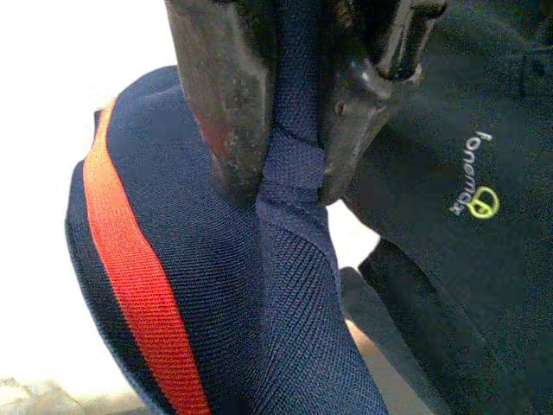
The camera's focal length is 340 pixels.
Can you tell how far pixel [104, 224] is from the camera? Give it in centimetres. 10.3 centimetres
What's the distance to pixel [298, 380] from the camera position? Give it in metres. 0.076 metres
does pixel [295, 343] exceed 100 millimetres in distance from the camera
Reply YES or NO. NO
